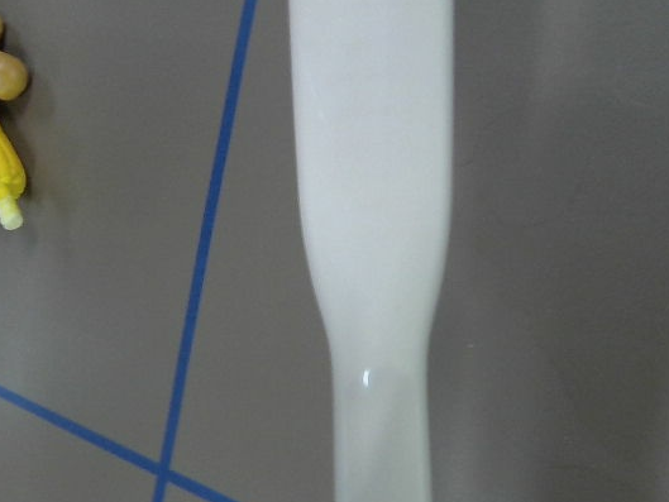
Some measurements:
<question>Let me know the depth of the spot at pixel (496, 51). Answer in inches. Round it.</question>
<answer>Approx. 13 inches.</answer>
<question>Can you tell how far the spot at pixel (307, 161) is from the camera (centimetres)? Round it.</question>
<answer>Approx. 12 centimetres.</answer>
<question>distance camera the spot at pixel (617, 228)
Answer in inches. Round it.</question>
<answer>Approx. 12 inches.</answer>
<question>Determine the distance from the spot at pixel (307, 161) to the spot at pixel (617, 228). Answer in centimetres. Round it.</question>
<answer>Approx. 24 centimetres.</answer>
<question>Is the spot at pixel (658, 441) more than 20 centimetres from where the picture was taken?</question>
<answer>Yes.</answer>
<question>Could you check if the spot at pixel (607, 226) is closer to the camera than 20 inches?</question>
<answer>Yes.</answer>
